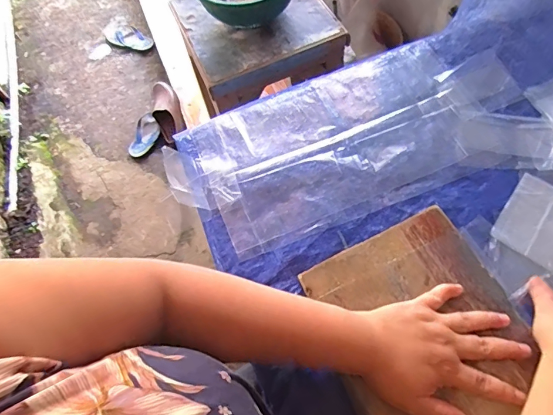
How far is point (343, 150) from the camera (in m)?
0.536
